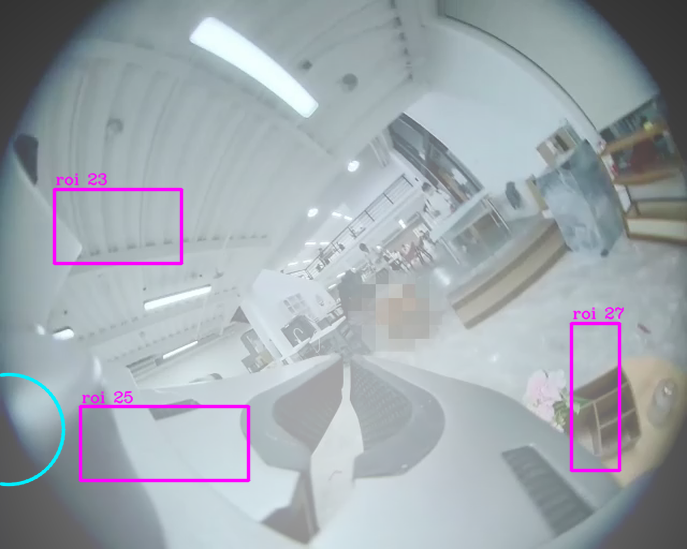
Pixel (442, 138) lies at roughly 2.4 m from the camera.
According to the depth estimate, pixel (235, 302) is 4.0 m from the camera.
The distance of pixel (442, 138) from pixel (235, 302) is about 6.4 m.
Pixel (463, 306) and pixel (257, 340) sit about 5.3 m from each other.
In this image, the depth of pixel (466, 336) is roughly 1.3 m.
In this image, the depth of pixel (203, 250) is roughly 1.9 m.
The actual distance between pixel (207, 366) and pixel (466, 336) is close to 6.5 m.
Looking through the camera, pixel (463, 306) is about 1.7 m away.
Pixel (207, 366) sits 3.8 m from the camera.
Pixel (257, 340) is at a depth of 4.5 m.
